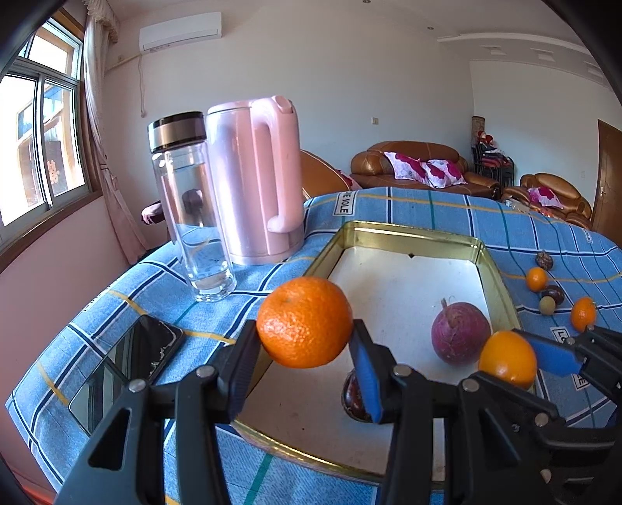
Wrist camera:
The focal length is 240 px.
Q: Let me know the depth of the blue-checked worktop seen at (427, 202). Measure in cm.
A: 37.1
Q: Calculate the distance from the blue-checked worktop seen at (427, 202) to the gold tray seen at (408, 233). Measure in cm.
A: 12.8
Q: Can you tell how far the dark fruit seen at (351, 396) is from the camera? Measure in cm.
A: 13.0
